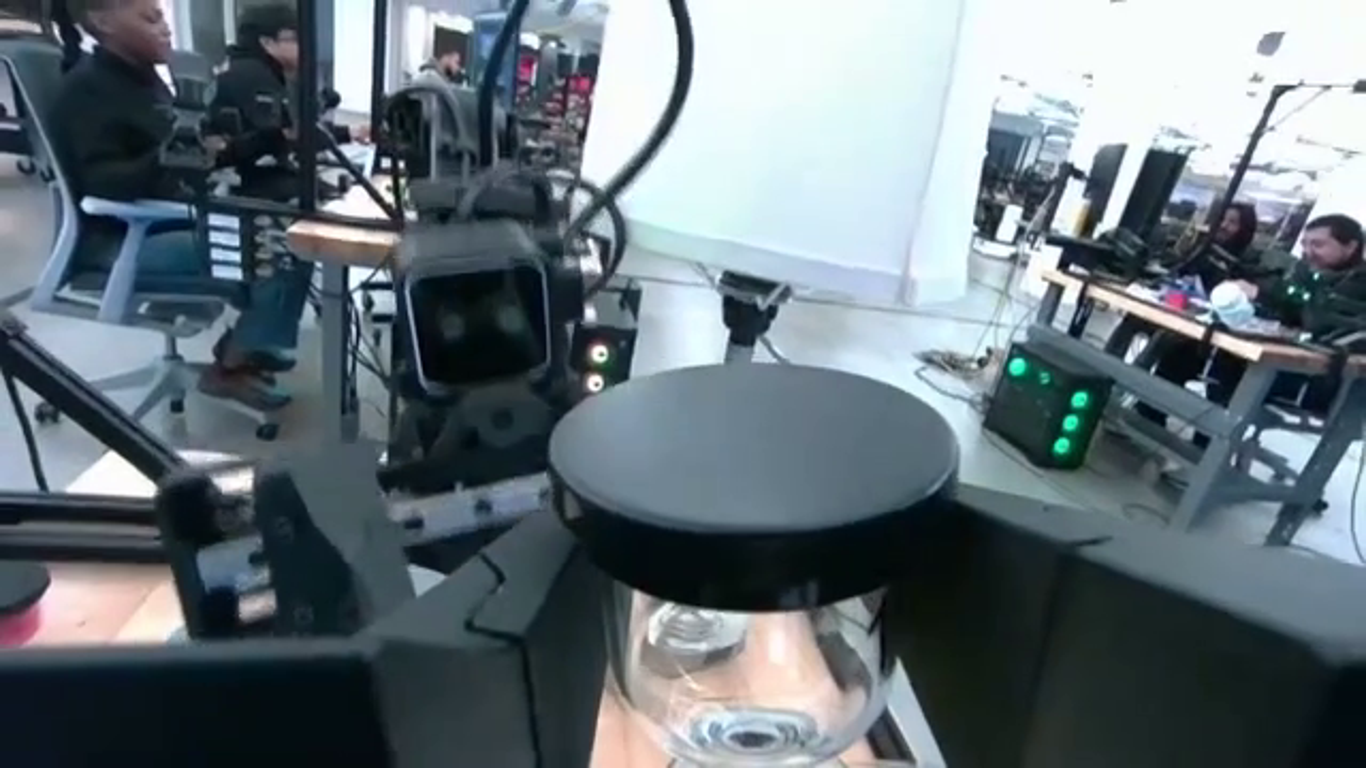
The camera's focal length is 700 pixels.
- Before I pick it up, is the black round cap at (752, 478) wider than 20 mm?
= Yes
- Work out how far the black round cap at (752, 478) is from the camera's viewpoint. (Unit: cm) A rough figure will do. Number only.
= 8
